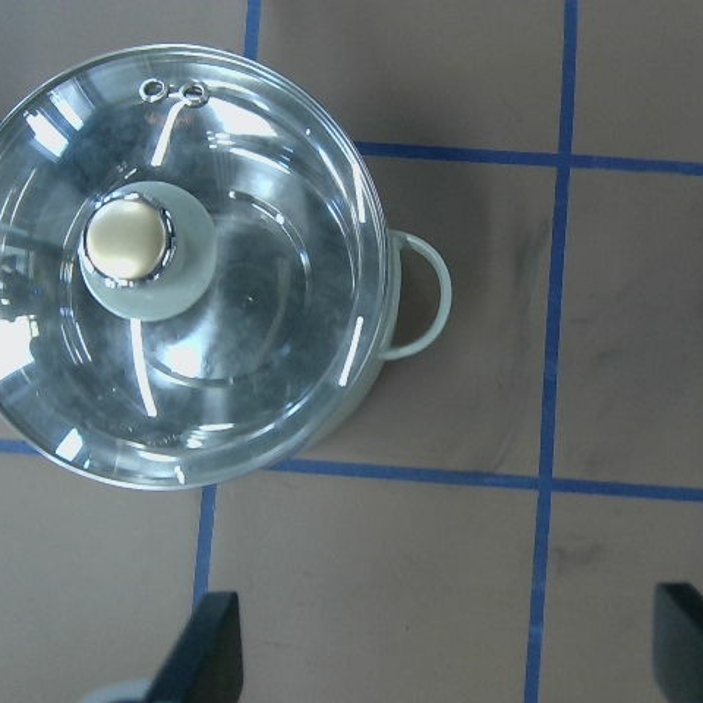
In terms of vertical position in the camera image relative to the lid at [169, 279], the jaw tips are further down.
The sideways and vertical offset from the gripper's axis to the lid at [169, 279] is 11.8 centimeters to the left and 7.8 centimeters up.
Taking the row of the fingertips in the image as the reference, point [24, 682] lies below it.
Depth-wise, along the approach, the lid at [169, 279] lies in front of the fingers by 16.8 centimeters.
